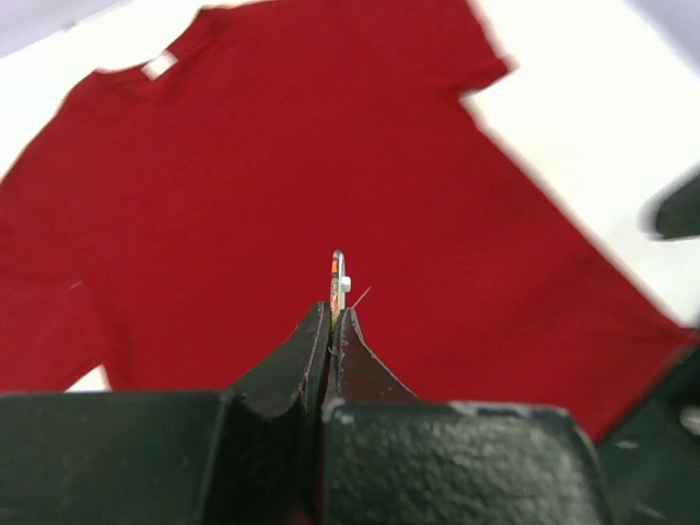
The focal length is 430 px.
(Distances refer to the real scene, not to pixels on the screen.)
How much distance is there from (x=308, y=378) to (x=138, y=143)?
18.65 inches

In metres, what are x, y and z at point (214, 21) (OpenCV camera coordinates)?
(-0.160, -0.296, 0.512)

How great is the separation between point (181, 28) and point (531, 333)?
53.4 centimetres

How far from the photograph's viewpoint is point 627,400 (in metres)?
0.441

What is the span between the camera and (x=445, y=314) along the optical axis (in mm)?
450

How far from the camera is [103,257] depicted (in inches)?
17.26

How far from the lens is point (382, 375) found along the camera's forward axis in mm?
86

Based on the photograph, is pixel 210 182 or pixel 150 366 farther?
pixel 210 182

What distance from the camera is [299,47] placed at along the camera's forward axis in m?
0.514

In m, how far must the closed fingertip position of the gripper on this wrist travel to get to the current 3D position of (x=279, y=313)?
0.298

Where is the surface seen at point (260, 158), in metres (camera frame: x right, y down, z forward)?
(-0.096, -0.121, 0.478)

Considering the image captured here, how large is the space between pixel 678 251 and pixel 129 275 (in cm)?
60.7

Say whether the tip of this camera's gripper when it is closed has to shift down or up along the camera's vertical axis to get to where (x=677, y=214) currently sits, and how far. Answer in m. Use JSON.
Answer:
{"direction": "up", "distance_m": 0.036}

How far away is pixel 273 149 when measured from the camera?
18.93 inches

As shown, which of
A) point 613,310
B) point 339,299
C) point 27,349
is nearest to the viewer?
point 339,299

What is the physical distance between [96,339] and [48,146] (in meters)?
0.223

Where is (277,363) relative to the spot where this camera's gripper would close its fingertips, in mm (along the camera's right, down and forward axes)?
(-10, 4, -57)

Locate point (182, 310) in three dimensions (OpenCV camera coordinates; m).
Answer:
(-0.167, 0.043, 0.433)

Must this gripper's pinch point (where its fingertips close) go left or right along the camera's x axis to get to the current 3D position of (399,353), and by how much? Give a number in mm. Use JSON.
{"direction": "right", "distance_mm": 58}

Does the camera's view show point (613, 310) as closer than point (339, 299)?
No

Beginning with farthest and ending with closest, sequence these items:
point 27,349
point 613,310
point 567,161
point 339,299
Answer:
point 567,161 > point 613,310 > point 27,349 > point 339,299

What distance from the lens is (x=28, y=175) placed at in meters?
0.451

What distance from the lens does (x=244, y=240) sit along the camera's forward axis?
0.455 m

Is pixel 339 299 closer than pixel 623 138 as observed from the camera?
Yes

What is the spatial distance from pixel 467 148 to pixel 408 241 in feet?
0.448

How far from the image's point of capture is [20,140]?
463mm

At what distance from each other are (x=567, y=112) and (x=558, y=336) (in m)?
0.277
